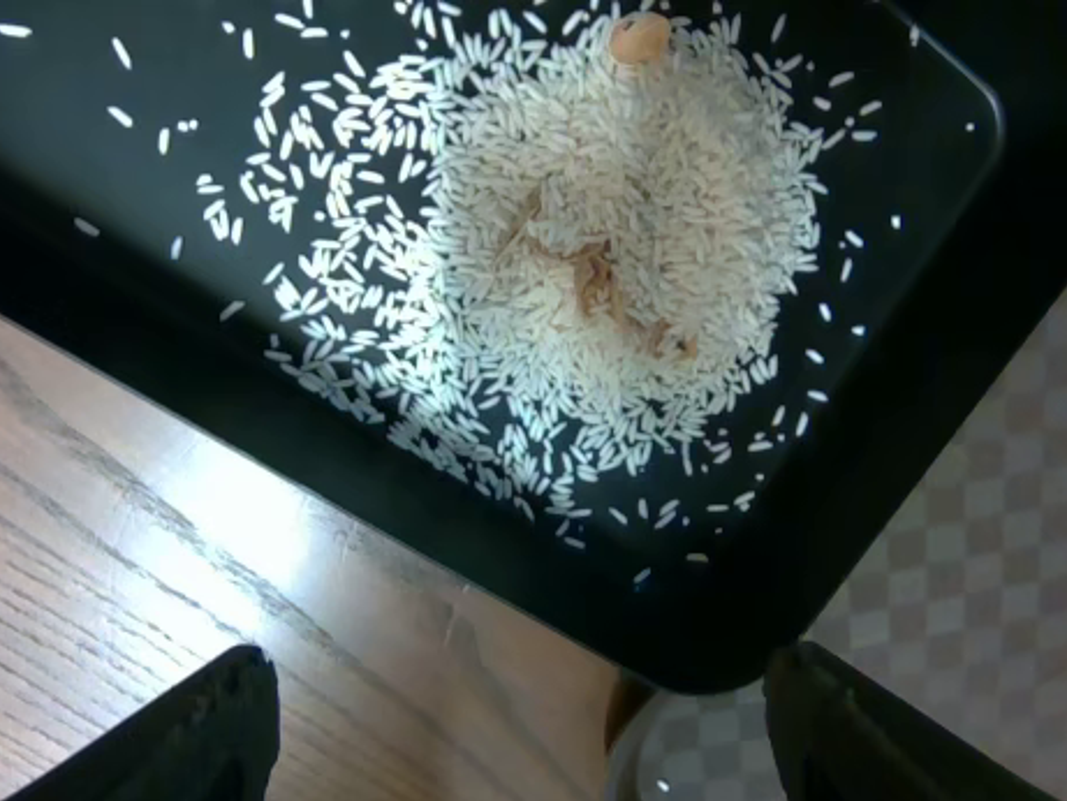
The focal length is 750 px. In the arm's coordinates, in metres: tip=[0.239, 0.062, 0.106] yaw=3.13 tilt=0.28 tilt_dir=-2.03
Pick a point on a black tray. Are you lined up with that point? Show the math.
Black tray: at (878, 441)
Where the gripper would land: (463, 454)
Offset right in the image ≈ 0.109 m
Offset up in the image ≈ 0.006 m
Image right, in the arm's axes = (cos(yaw), sin(yaw)) = (cos(3.13), sin(3.13)) = (-1.000, 0.012)
Image up, in the arm's axes = (-sin(yaw), cos(yaw)) = (-0.012, -1.000)
Move = offset right * image right + offset up * image up = 0.109 * (-1.000, 0.012) + 0.006 * (-0.012, -1.000) = (-0.109, -0.005) m
New position = tip + move = (0.239, 0.062) + (-0.109, -0.005) = (0.130, 0.057) m
Distance to move = sqrt((-0.109)^2 + (-0.005)^2) = 0.109 m
Lined up (within 0.02 m)? 0.109 >= 0.02, so no
